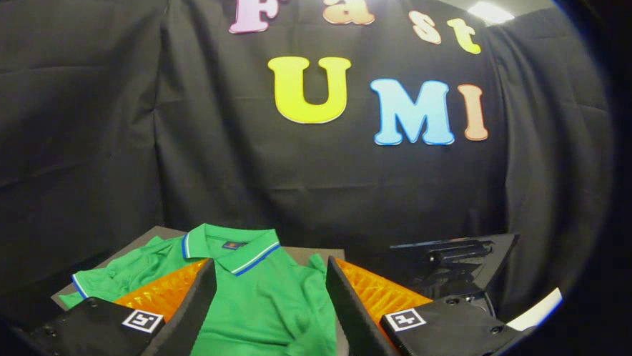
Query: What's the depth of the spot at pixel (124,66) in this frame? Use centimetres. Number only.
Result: 51.6
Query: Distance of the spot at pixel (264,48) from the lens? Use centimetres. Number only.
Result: 78.0
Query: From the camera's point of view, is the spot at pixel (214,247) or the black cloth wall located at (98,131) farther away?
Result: black cloth wall located at (98,131)
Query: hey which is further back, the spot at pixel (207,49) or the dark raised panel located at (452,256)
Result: spot at pixel (207,49)
